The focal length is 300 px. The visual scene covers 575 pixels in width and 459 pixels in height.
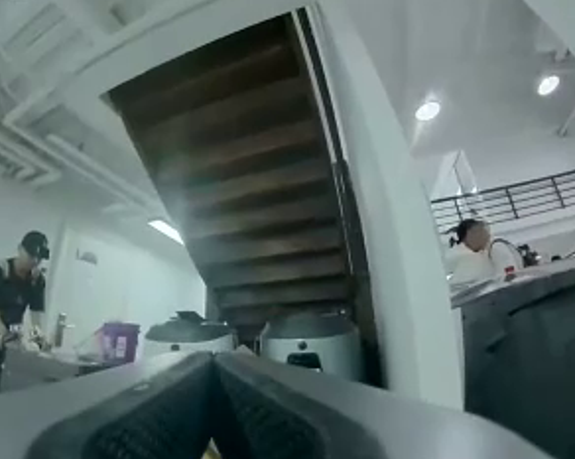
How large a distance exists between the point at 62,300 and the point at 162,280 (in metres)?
1.661

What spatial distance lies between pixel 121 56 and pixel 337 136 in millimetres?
1641

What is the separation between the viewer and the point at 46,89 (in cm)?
136.0

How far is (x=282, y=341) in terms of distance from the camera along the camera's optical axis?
158.0 centimetres

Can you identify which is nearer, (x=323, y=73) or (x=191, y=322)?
(x=191, y=322)

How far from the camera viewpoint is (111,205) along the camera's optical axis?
3.039 m

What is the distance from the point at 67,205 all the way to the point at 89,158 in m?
0.971

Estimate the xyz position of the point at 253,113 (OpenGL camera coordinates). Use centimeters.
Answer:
(-20.3, 74.2, -181.0)

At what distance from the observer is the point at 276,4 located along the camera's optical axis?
124.8 centimetres

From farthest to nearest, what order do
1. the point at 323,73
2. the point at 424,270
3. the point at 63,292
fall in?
the point at 63,292, the point at 323,73, the point at 424,270

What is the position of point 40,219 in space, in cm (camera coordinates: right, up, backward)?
(-241.4, 5.8, -230.7)

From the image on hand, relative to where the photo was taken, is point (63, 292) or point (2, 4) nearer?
point (2, 4)

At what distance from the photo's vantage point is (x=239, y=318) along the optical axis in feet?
9.441

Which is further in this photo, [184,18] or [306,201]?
[306,201]

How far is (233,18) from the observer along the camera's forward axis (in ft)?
4.200

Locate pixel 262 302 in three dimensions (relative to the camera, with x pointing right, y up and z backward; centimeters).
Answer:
(-21.8, -68.6, -278.0)

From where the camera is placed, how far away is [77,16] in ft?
3.541

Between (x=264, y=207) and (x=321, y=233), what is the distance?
0.492m

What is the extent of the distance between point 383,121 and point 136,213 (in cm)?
310.4

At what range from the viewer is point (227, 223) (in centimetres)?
234.9

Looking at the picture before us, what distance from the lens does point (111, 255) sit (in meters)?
3.201

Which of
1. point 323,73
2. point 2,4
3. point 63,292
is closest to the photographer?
point 2,4

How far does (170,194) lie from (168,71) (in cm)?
96.7
